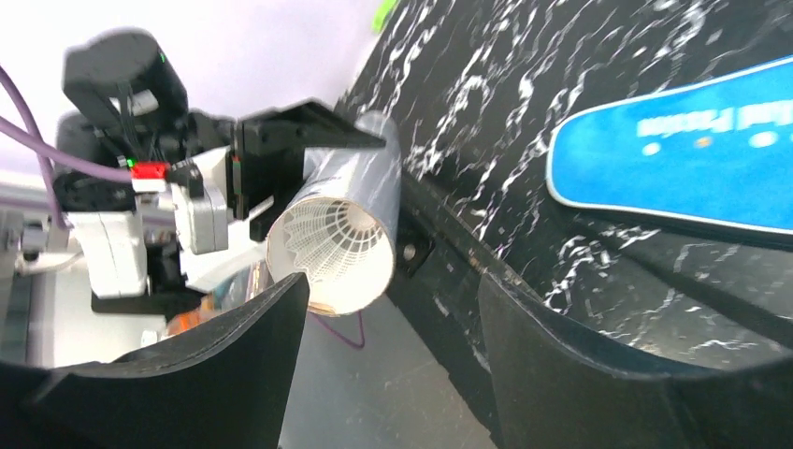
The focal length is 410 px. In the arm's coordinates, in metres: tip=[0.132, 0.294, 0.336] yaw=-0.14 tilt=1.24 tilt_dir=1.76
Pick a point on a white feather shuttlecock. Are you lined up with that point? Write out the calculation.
White feather shuttlecock: pixel (332, 238)
Where the gripper would land if it went straight down: (633, 309)
Gap right in the picture ≈ -0.100 m
Gap up in the picture ≈ 0.039 m
Picture right, in the arm's axes = (cos(yaw), sin(yaw)) = (cos(-0.14), sin(-0.14)) = (0.990, -0.140)
Picture up, in the arm's axes = (-sin(yaw), cos(yaw)) = (0.140, 0.990)
Move = gap right * picture right + gap up * picture up = -0.100 * (0.990, -0.140) + 0.039 * (0.140, 0.990) = (-0.094, 0.053) m
Goal = tip + move = (0.132, 0.294) + (-0.094, 0.053) = (0.038, 0.347) m
Length of the move = sqrt((-0.094)^2 + 0.053^2) = 0.108 m
Lined up (within 0.02 m)? 0.108 >= 0.02, so no
